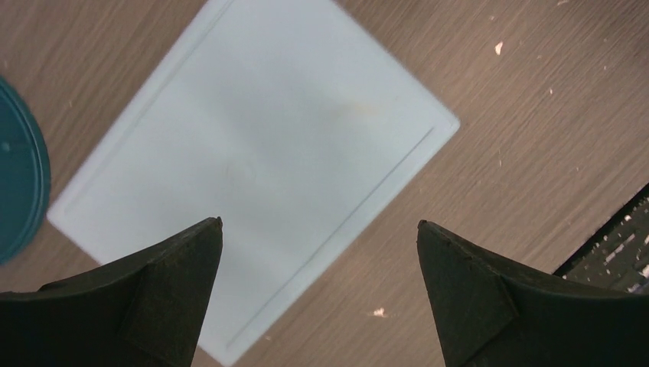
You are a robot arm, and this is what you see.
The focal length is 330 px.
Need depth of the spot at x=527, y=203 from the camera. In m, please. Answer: 0.318
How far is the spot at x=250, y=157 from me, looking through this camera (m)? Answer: 0.239
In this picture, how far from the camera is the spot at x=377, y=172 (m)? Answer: 0.236
